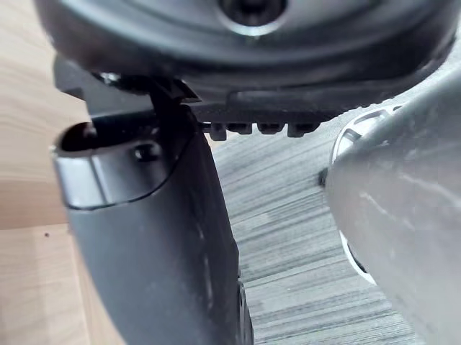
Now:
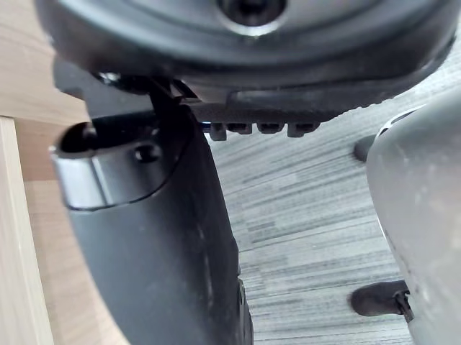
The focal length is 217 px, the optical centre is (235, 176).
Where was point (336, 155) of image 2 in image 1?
[304, 195]
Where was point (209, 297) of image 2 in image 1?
on the gripper
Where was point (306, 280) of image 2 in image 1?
[282, 327]
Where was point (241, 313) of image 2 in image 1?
on the gripper
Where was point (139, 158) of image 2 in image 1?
on the gripper
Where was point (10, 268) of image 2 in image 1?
out of view
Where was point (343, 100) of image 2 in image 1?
on the gripper
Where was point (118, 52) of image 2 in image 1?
on the gripper
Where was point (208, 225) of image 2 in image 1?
on the gripper
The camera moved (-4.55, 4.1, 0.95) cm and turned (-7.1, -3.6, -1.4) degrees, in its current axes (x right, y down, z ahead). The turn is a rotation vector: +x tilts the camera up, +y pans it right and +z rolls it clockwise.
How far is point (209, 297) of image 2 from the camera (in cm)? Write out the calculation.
In image 1: it moves with the camera, so can't triangulate
Depth ≈ 6.6 cm
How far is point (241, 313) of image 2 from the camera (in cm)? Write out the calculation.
In image 1: it moves with the camera, so can't triangulate
Depth ≈ 9.2 cm
